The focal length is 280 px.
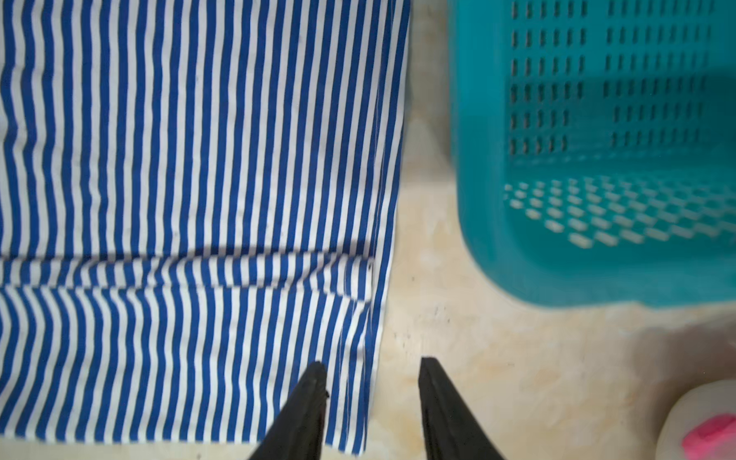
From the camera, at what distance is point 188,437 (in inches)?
7.63

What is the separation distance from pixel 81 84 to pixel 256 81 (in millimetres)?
99

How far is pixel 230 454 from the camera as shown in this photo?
199 millimetres

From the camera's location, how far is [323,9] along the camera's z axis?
0.548 ft

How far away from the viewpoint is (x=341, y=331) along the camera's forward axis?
0.195 metres

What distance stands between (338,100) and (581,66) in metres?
0.162

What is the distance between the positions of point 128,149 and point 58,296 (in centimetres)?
9.7

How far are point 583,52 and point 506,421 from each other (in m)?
0.253

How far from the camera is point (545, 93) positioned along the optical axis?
182 millimetres

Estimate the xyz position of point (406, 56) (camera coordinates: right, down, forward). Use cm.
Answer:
(2.5, -10.3, 17.6)

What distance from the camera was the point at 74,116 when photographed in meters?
0.161

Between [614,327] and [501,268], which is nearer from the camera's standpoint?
[501,268]

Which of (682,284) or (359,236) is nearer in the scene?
(682,284)

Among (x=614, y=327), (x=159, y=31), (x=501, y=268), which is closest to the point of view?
(x=501, y=268)

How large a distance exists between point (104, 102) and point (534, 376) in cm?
33.7

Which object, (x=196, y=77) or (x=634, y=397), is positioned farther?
(x=634, y=397)

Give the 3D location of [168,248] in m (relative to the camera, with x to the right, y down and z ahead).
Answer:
(-0.127, 0.011, 0.177)

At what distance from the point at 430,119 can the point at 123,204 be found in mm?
199

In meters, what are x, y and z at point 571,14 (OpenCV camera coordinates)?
(0.131, -0.129, 0.177)

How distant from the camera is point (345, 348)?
197 mm

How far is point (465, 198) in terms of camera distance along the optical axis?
3.68 inches

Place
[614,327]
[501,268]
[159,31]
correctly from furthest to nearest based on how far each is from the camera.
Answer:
[614,327]
[159,31]
[501,268]

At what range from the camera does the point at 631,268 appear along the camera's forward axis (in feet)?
0.310
